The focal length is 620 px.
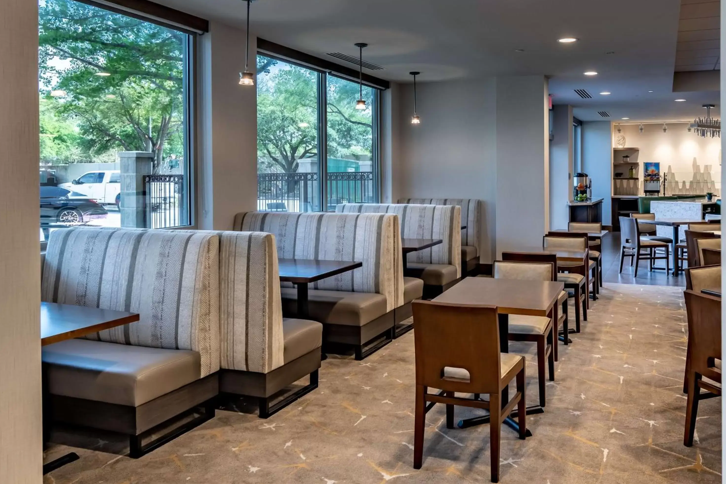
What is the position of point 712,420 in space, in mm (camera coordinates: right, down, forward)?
(1977, 1010, 3522)

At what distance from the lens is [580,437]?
10.9 ft

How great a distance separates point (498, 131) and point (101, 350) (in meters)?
6.76

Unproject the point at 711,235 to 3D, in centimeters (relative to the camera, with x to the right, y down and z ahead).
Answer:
(352, -6, 628)

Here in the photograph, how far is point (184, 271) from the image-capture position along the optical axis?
3.43m

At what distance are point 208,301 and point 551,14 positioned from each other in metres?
4.02

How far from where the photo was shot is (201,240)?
3470 mm

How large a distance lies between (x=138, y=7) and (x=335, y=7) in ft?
5.24

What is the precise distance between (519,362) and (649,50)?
539cm

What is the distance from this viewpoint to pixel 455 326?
2.81 m

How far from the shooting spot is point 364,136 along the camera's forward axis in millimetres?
8900

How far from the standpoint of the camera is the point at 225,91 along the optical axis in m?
5.84

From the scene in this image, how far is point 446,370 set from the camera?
3.00 m

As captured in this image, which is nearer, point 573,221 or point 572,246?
point 572,246

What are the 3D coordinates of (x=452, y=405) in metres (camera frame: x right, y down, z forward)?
(0.50, 0.91, 3.47)

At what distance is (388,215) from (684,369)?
2520 millimetres

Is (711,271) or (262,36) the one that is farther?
(262,36)

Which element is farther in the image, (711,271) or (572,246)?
(572,246)

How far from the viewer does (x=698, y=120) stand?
1192cm

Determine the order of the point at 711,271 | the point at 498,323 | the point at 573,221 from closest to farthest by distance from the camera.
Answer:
1. the point at 498,323
2. the point at 711,271
3. the point at 573,221

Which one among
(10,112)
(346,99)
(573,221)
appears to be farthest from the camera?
(573,221)

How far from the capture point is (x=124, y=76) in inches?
196

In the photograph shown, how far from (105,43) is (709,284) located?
4.67 meters
